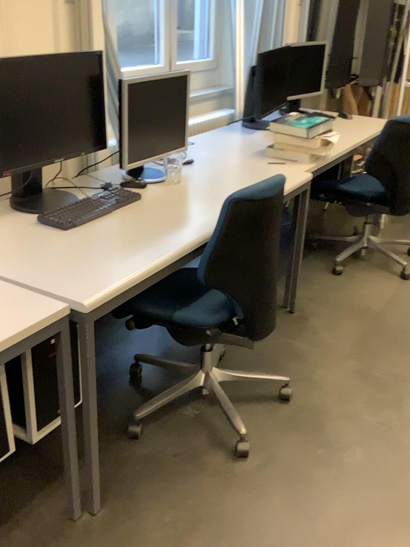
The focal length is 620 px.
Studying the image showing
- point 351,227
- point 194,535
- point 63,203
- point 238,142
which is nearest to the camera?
point 194,535

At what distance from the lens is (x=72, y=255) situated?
6.15ft

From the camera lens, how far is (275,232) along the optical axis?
2043mm

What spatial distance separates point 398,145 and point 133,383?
6.51ft

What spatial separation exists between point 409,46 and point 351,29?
430 millimetres

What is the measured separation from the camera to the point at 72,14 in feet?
8.16

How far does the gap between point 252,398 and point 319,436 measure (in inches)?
12.3

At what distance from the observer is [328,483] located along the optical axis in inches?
80.3

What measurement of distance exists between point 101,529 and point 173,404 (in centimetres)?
65

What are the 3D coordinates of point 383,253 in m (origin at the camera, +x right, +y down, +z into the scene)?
(1.14, -0.13, 3.89)

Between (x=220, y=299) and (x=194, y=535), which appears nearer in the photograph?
(x=194, y=535)

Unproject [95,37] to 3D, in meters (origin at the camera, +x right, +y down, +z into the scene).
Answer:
(-0.45, -0.97, 2.54)

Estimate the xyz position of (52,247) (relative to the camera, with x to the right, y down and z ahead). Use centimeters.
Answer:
(-48, -8, 193)

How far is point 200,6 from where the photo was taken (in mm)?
4466

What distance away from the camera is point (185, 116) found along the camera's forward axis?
302cm

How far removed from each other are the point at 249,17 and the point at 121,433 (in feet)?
10.9

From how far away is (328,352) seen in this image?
2.81 metres

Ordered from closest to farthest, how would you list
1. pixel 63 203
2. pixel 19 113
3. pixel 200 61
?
pixel 19 113
pixel 63 203
pixel 200 61

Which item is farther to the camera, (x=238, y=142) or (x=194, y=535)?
(x=238, y=142)

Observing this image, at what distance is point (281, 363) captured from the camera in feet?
8.90

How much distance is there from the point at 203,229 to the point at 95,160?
837 millimetres

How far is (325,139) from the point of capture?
3.36 metres

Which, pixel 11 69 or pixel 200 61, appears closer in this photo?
pixel 11 69
